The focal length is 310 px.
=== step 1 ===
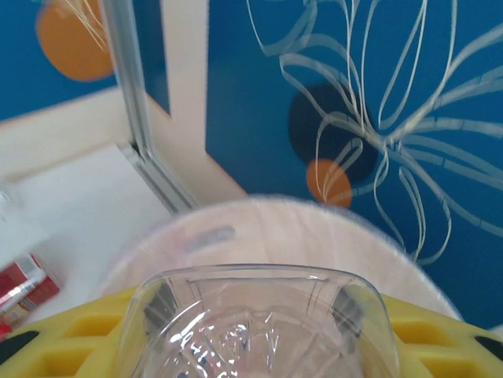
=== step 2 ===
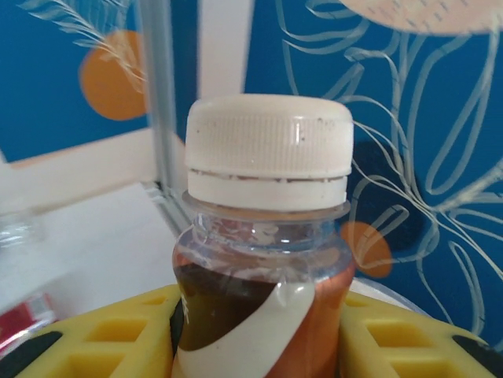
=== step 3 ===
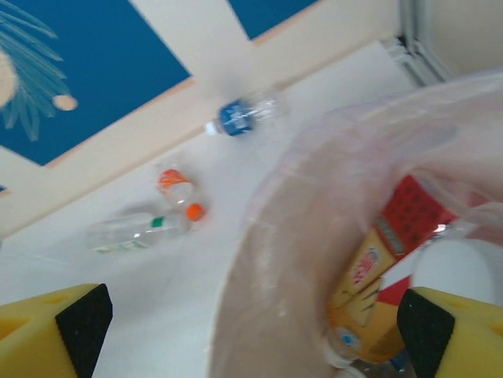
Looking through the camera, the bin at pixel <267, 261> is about 18.7 cm away.
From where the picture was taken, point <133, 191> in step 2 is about 67.5 cm away.
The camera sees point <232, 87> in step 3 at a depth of 62.0 cm.
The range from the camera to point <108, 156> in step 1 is 66.8 cm.
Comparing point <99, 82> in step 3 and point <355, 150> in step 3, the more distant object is point <99, 82> in step 3.
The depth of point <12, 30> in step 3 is 45.9 cm.
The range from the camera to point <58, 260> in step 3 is 72.7 cm.
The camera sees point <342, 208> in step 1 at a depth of 33.3 cm.
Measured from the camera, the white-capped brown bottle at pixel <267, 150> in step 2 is 5.9 cm away.
